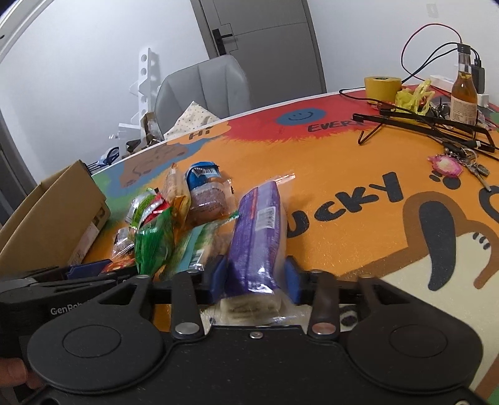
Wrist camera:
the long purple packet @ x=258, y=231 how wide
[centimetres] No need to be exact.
4 cm
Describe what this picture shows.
A black gripper is in front of a pile of colourful snack packets on a table with a bright cartoon design, with a cardboard box to the left and a bottle, cables and keys at the far right.
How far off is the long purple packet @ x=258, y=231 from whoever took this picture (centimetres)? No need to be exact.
15 cm
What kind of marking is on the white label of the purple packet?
The label has a barcode printed on it.
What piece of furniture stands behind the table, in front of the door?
A grey chair stands behind the table.
